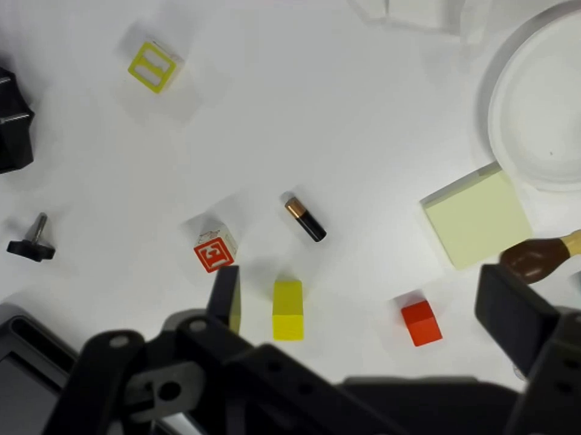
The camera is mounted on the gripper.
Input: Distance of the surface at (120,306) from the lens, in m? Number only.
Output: 0.463
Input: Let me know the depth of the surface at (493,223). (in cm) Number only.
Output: 41.8
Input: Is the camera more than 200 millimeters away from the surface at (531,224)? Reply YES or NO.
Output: YES.
